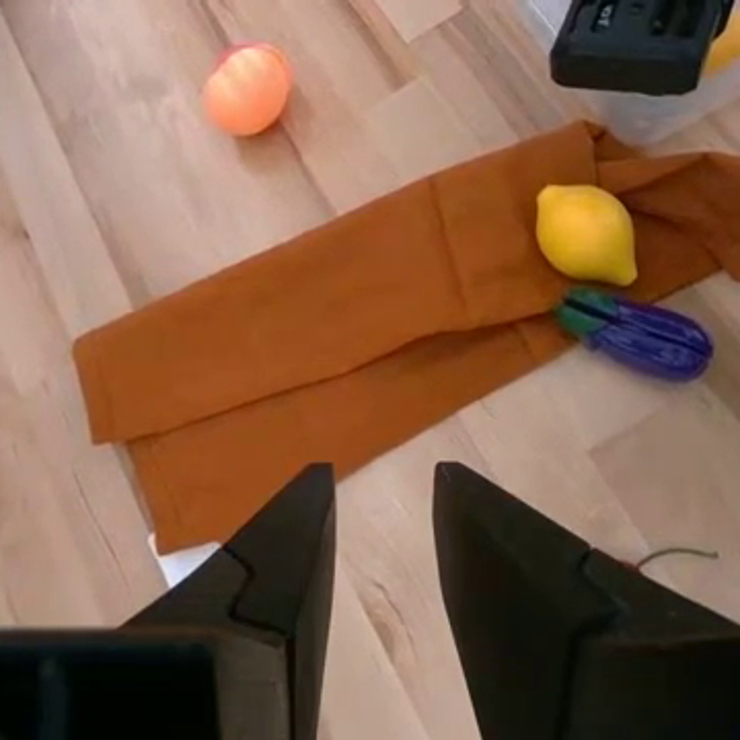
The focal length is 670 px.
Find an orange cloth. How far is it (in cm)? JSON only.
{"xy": [286, 368], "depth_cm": 37.9}
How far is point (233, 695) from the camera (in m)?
0.037
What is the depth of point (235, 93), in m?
0.393
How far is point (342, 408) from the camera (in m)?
0.370
